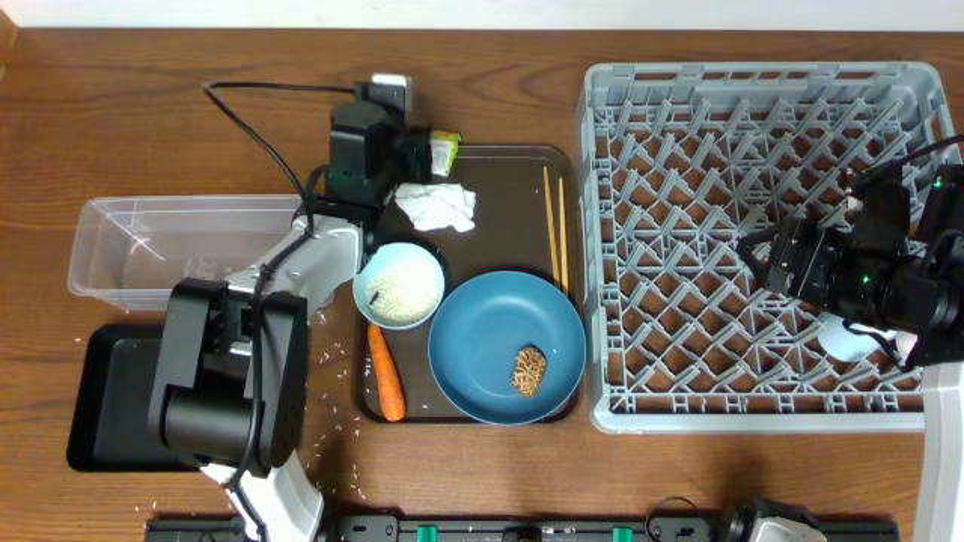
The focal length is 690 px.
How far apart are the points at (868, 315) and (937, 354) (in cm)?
11.7
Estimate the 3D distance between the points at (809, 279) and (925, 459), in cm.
17.6
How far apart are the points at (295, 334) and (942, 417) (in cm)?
42.4
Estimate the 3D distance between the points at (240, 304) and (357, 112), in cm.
27.6
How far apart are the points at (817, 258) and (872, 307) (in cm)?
5.8
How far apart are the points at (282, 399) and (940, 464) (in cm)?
42.5
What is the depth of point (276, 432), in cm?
47.9
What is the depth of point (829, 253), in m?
0.572
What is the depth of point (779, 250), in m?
0.588
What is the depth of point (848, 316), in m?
0.592
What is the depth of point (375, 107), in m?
0.711
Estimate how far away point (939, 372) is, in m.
0.431
